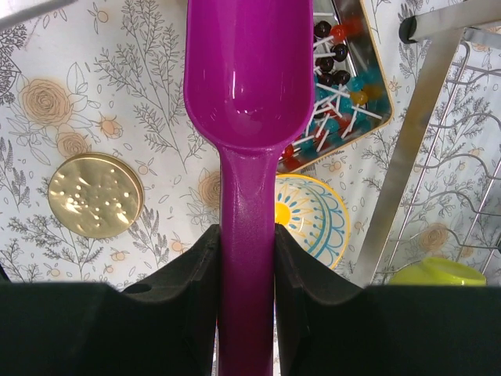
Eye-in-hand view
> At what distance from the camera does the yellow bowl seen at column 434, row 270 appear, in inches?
11.1 inches
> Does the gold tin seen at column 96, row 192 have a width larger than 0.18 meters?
No
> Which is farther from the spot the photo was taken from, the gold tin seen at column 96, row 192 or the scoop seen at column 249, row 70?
The gold tin
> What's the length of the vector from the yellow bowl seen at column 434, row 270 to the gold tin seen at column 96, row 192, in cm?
32.1 centimeters
